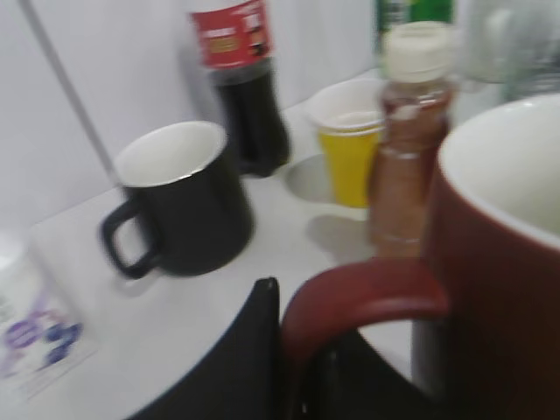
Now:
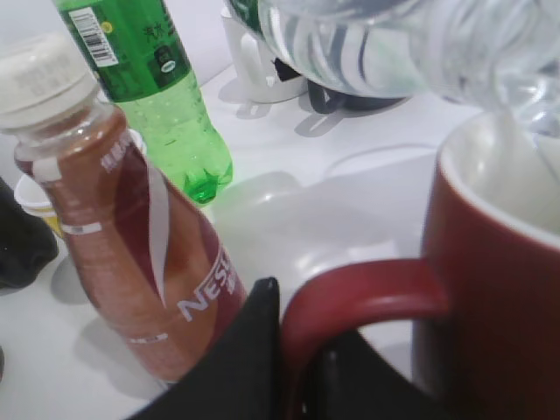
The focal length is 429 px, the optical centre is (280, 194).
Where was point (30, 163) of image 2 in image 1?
[394, 105]
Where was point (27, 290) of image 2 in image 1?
[267, 180]
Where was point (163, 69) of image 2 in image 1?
hidden
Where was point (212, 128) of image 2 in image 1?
hidden
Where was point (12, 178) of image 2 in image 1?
hidden
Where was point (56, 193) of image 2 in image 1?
[396, 128]
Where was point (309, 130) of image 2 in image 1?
hidden
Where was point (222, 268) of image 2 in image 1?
hidden
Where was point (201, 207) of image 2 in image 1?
hidden
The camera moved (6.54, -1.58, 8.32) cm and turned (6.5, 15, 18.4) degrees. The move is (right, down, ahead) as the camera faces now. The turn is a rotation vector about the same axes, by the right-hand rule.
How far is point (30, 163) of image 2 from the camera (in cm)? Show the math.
In image 1: (394, 105)
Lens distortion: small
With the camera's turn undone = (394, 105) rotated by (-6.5, -15, -18.4) degrees = (255, 144)
Disparity in x = 255 − 30 = 225 px
Pixels from centre = 255 − 280 = -25 px
Depth = (focal length × move right − pixels from centre × move ahead) ÷ disparity = (429 × 6.54 − (-25) × 8.32) ÷ 225 = (2805.66 − (-208)) ÷ 225 = 3013.66 ÷ 225 = 13.4 cm
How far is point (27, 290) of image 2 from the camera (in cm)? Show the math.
In image 1: (267, 180)
Lens distortion: small
With the camera's turn undone = (267, 180) rotated by (-6.5, -15, -18.4) degrees = (157, 252)
Disparity in x = 157 − 27 = 130 px
Pixels from centre = 157 − 280 = -123 px
Depth = (focal length × move right − pixels from centre × move ahead) ÷ disparity = (429 × 6.54 − (-123) × 8.32) ÷ 130 = (2805.66 − (-1023.36)) ÷ 130 = 3829.02 ÷ 130 = 29.5 cm
